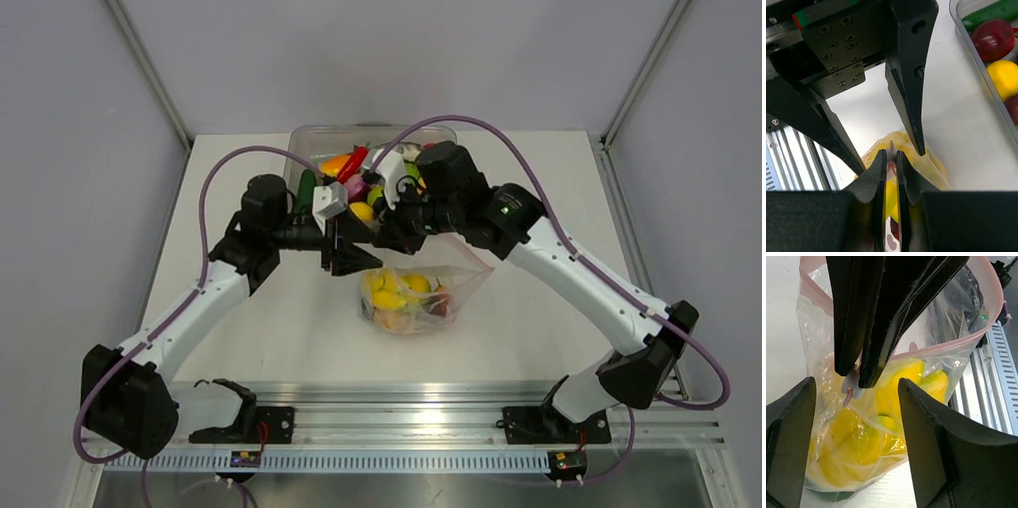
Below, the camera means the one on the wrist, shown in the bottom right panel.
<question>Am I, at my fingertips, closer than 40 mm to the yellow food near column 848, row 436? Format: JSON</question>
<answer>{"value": false}</answer>
